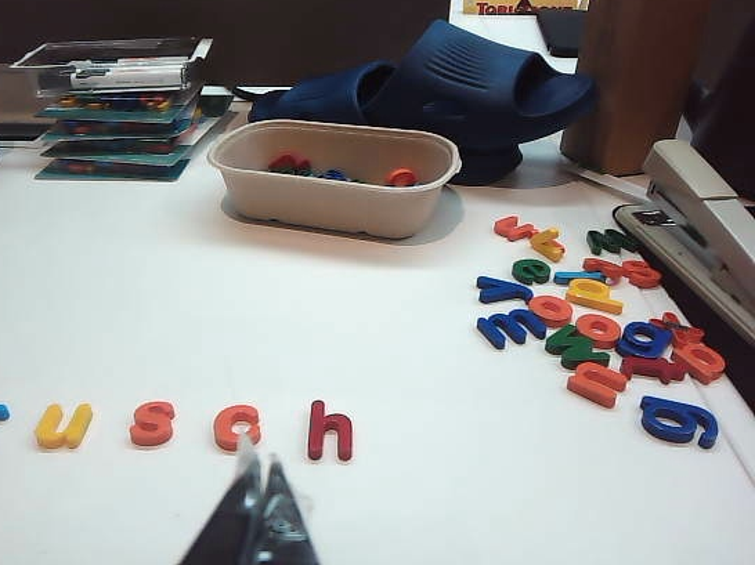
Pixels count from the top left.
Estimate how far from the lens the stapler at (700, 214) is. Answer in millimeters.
That's 392 millimeters.
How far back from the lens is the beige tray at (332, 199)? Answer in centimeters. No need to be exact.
It's 44 centimeters away.
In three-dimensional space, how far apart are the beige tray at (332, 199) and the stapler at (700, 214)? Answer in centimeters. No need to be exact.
The distance is about 23 centimeters.
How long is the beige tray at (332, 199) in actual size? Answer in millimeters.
Roughly 162 millimeters at its longest.
